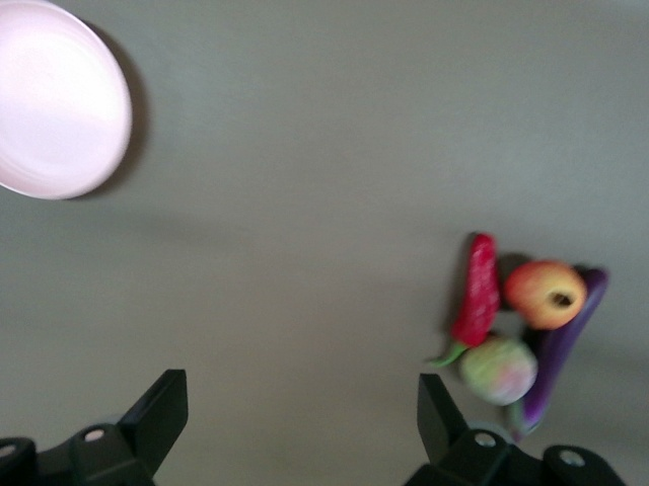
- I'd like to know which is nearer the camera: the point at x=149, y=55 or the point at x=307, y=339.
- The point at x=149, y=55
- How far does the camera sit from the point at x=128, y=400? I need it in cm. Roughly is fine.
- 51 cm
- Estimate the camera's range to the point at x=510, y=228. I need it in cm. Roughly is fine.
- 46 cm
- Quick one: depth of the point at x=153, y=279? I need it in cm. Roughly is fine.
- 48 cm
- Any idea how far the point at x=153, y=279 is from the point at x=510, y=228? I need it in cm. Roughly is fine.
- 43 cm
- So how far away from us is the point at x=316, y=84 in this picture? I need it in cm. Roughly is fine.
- 43 cm
